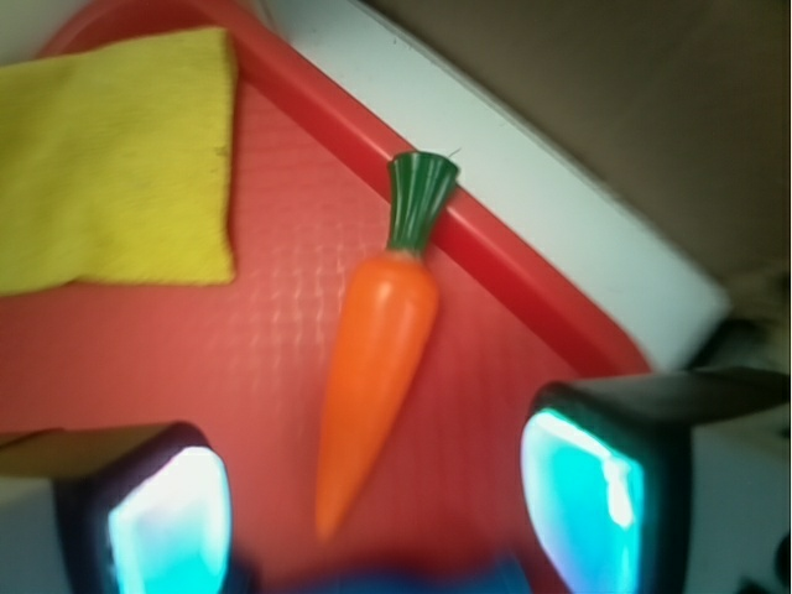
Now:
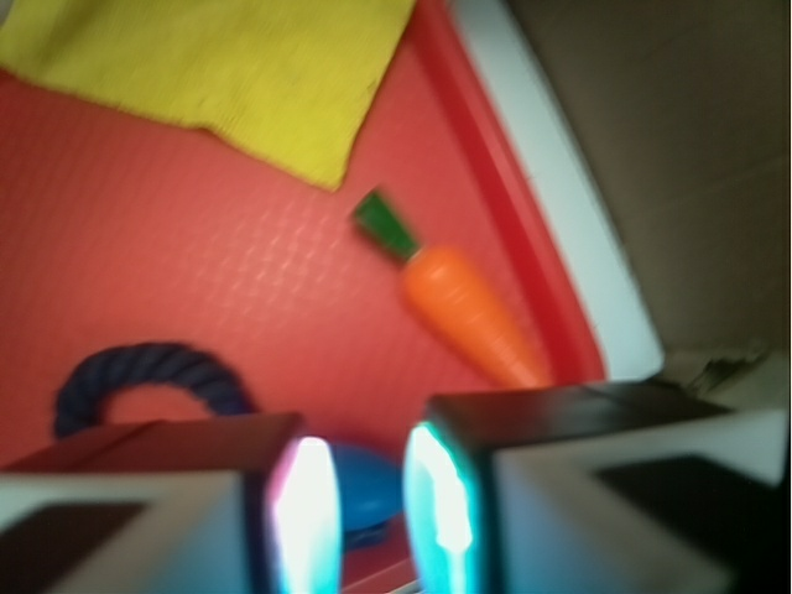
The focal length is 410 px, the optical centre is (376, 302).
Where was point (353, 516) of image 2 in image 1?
out of view
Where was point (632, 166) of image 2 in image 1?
[560, 84]
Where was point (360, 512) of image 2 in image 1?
out of view
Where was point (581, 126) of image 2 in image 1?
[481, 69]
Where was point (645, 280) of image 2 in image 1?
[651, 212]
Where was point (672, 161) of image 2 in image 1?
[601, 54]
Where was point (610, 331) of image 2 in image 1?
[636, 292]
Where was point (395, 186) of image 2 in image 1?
[295, 243]
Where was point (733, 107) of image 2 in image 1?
out of view
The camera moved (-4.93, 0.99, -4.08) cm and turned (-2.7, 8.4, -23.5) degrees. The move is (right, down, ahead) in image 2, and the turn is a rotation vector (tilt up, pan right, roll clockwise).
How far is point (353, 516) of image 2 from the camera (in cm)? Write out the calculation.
Match in image 1: out of view, so can't triangulate
Depth by eye: about 15.6 cm
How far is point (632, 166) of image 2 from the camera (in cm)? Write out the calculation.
Match in image 1: (560, 84)
Lens distortion: too large to triangulate
Depth by eye: about 17.8 cm
